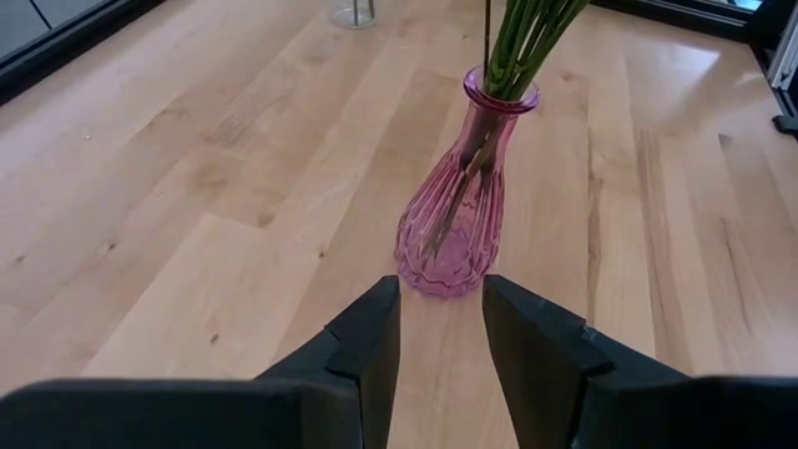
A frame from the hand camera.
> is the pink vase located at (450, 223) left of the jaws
no
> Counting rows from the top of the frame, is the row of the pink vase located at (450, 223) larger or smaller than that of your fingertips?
smaller
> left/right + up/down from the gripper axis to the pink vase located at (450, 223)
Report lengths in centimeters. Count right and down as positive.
(1.7, 2.2)
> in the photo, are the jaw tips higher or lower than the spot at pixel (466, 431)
higher
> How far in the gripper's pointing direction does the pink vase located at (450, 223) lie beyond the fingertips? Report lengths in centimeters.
12.5
